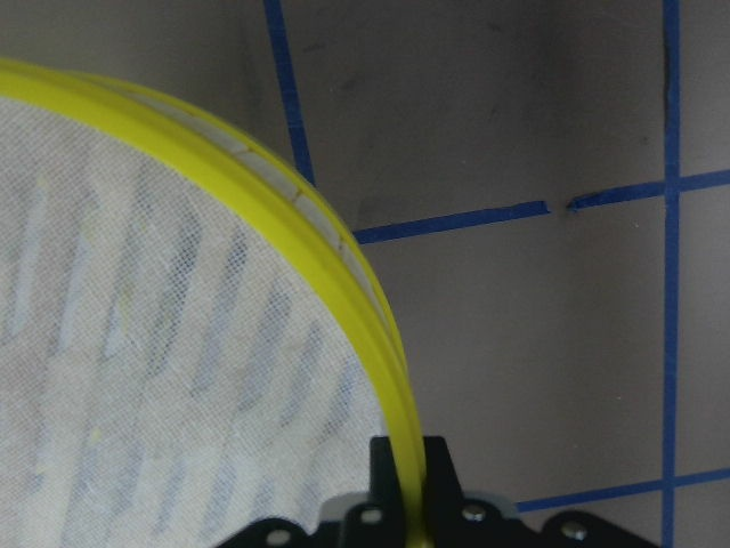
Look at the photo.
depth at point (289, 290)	14.4 cm
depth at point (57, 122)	12.6 cm
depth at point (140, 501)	16.9 cm
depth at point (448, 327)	37.3 cm
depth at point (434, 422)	39.5 cm
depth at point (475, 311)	37.0 cm
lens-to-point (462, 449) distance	40.3 cm
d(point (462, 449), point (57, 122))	35.7 cm
